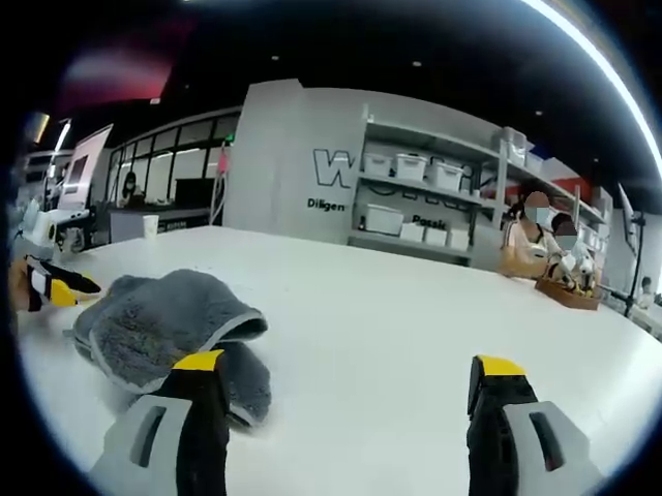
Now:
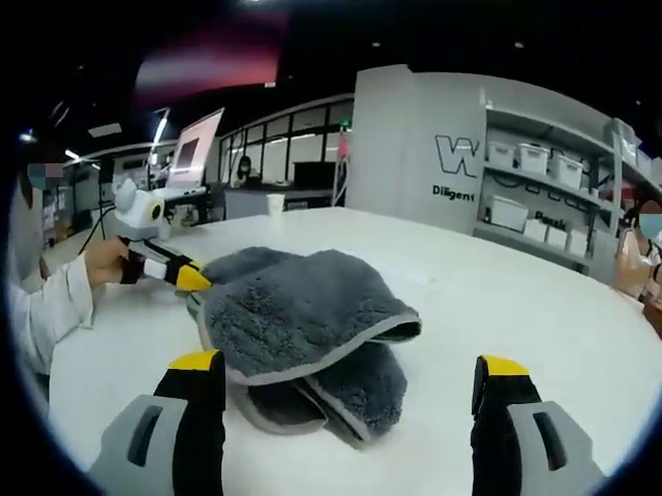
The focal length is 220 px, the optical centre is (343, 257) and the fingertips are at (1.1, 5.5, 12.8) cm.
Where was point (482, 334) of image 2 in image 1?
[338, 328]
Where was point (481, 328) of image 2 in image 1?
[337, 323]
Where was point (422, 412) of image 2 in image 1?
[294, 397]
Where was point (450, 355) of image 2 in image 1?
[304, 348]
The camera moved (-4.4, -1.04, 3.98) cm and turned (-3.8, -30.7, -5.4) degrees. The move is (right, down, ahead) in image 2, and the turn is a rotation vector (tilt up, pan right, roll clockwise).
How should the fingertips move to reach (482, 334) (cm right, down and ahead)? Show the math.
Match in image 1: (338, 328)
Lens distortion: too large to triangulate
Depth by eye ~ 23.7 cm
Right of the camera ~ 18.5 cm
Down from the camera ~ 10.2 cm
Offset = (right, down, depth) - fingertips = (18.5, 10.2, 23.7) - (1.1, 5.5, 12.8) = (17.4, 4.7, 10.9) cm
Between the fingers? no
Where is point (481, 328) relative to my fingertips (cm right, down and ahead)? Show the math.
Match in image 1: (337, 323)
Lens distortion: too large to triangulate
Depth by eye ~ 25.0 cm
Right of the camera ~ 19.1 cm
Down from the camera ~ 9.8 cm
Offset = (right, down, depth) - fingertips = (19.1, 9.8, 25.0) - (1.1, 5.5, 12.8) = (18.0, 4.3, 12.2) cm
Between the fingers? no
